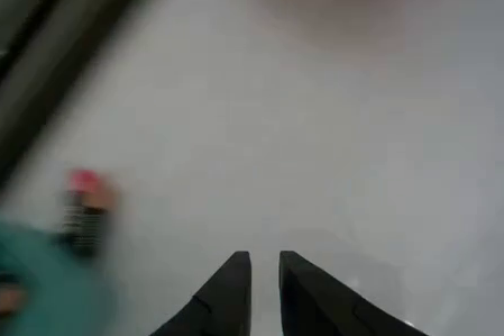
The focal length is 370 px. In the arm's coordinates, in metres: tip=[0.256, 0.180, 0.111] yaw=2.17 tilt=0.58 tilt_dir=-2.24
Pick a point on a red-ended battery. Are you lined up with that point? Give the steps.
Red-ended battery: pixel (85, 207)
Going straight down, the gripper lands at: (281, 273)
Gap right in the picture ~ -0.121 m
Gap up in the picture ~ 0.043 m
Picture right, in the arm's axes = (cos(yaw), sin(yaw)) = (cos(2.17), sin(2.17)) = (-0.564, 0.826)
Picture up, in the arm's axes = (-sin(yaw), cos(yaw)) = (-0.826, -0.564)
Move = gap right * picture right + gap up * picture up = -0.121 * (-0.564, 0.826) + 0.043 * (-0.826, -0.564) = (0.033, -0.124) m
New position = tip + move = (0.256, 0.180) + (0.033, -0.124) = (0.289, 0.056) m
Distance to move = sqrt(0.033**2 + (-0.124)**2) = 0.128 m
Lined up (within 0.02 m)? 0.128 >= 0.02, so no
